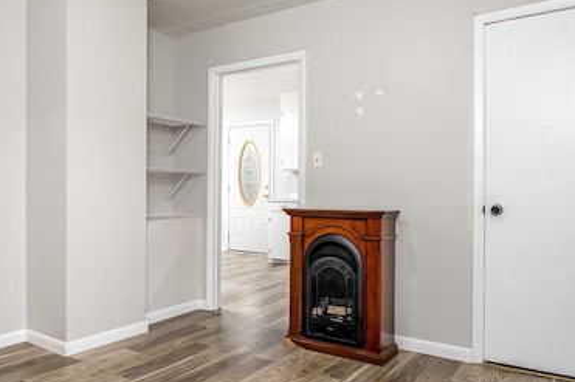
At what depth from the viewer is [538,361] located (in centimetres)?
292

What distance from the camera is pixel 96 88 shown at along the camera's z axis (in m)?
3.15

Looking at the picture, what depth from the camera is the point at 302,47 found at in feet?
12.2

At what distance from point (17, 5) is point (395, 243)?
119 inches

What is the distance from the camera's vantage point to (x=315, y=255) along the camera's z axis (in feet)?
10.8

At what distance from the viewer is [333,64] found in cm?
357

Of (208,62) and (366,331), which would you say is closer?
(366,331)

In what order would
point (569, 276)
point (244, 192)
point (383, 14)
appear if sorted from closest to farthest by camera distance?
point (569, 276), point (383, 14), point (244, 192)

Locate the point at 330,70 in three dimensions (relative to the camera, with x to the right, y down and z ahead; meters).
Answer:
(0.30, -0.88, 3.59)

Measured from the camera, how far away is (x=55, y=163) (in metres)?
3.02

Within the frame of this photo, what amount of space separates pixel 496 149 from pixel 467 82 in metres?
0.45

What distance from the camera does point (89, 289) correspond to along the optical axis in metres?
3.11

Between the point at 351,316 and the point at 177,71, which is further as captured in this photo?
the point at 177,71

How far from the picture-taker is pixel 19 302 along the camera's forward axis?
3.18 m

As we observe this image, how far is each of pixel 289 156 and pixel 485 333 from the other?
184 inches

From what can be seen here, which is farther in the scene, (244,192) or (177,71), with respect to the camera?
(244,192)

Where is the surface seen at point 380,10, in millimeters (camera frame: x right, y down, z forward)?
(622, -1237, 3397)

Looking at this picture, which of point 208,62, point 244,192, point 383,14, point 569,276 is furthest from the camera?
point 244,192

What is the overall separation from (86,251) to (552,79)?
9.78ft

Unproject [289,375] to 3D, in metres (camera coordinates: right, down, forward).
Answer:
(0.00, 1.05, 2.78)

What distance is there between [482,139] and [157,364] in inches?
93.6

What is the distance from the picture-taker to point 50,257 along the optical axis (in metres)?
3.06

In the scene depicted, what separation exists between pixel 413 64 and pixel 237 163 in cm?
539
